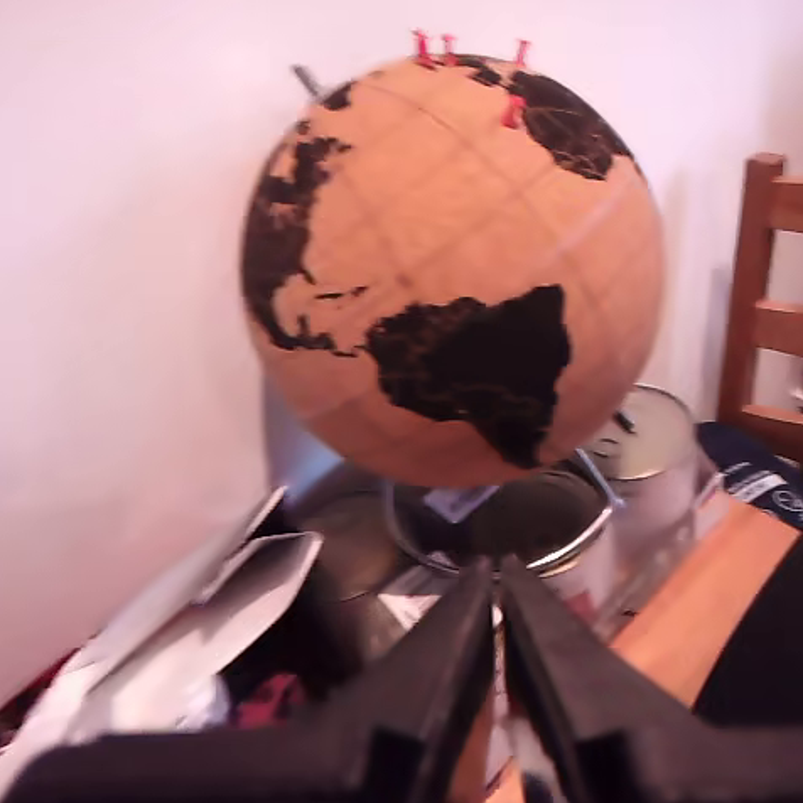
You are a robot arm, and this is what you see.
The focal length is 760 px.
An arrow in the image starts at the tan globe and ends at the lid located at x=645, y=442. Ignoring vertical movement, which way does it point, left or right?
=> right
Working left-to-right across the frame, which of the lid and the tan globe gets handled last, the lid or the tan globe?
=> the lid
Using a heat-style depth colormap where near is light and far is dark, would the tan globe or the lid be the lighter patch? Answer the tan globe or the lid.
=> the tan globe
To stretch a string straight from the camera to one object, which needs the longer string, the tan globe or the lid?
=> the lid
